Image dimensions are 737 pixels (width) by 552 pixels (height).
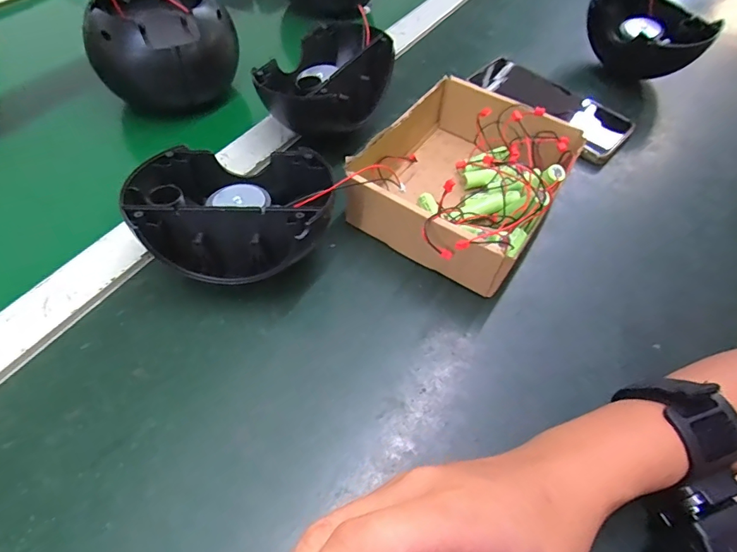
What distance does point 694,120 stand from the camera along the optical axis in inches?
18.90

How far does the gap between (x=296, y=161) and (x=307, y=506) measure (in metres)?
0.224

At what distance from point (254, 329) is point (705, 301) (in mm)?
341

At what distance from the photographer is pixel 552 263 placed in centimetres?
36.3

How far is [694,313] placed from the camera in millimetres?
342

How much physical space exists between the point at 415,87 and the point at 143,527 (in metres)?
0.434

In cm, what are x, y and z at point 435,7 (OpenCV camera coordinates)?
(8.8, -35.2, 59.2)

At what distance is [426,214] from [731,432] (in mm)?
204

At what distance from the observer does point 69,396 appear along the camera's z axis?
10.86 inches

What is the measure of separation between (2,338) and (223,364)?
5.74 inches

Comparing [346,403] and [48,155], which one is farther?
[48,155]

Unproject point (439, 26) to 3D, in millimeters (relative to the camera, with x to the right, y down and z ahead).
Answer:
(91, -318, 577)

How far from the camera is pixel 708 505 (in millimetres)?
226

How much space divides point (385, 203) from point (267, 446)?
0.178 metres

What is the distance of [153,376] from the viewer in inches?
11.26

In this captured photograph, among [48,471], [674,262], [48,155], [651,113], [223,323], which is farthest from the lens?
[48,155]

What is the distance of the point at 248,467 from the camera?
0.846 feet

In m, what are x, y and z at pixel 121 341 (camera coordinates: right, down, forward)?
(-0.164, 0.043, 0.300)

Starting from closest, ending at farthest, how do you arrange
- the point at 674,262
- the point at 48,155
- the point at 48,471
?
the point at 48,471 < the point at 674,262 < the point at 48,155

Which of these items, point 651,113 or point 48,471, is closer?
point 48,471

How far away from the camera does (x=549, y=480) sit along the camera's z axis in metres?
0.195

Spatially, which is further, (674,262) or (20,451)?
(674,262)

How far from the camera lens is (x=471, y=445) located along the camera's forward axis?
0.895ft
